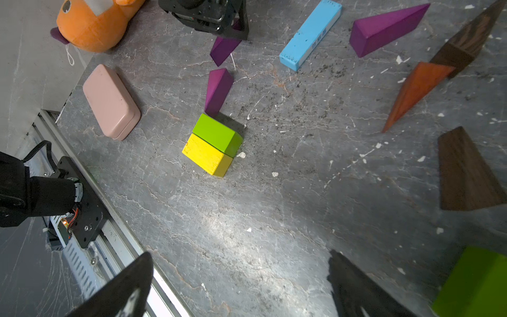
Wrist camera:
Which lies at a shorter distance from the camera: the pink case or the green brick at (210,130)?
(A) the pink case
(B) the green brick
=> B
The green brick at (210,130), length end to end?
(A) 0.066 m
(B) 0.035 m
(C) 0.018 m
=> A
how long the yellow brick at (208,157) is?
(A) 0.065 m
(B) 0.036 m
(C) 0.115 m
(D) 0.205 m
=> A
